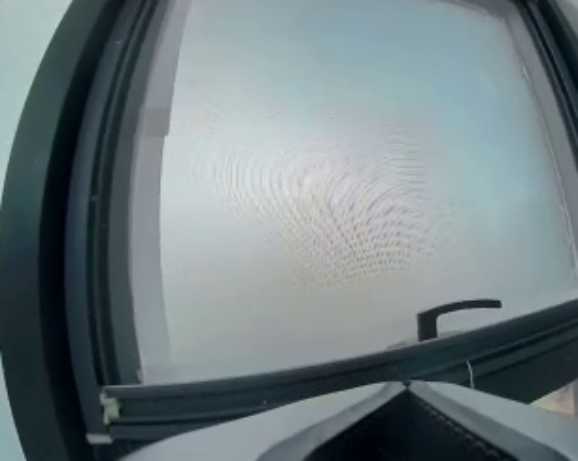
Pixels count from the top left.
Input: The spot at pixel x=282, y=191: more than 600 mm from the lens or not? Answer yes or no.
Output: no
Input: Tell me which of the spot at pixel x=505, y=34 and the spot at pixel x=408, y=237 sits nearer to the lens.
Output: The spot at pixel x=408, y=237 is nearer.
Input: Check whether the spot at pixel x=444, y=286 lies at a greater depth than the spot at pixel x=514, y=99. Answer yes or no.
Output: no
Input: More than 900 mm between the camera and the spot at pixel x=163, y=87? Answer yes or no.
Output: no
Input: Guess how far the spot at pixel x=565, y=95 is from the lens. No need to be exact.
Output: Maybe 368 mm.
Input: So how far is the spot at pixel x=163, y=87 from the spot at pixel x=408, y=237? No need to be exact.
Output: Somewhere around 439 mm.
